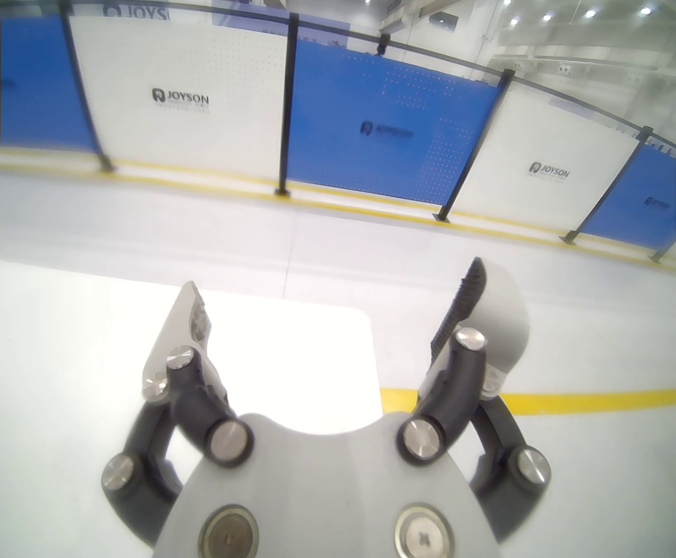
A string stretched from the spot at (x=605, y=212) to the spot at (x=572, y=77) would measure 1.38 metres.
Of the spot at (x=572, y=77) and the spot at (x=605, y=212), the lower depth value goes to the spot at (x=572, y=77).
The spot at (x=586, y=431) appears at a camera distance of 1.03 metres.
For the spot at (x=344, y=411) versus the spot at (x=317, y=35), the deeper object is the spot at (x=317, y=35).
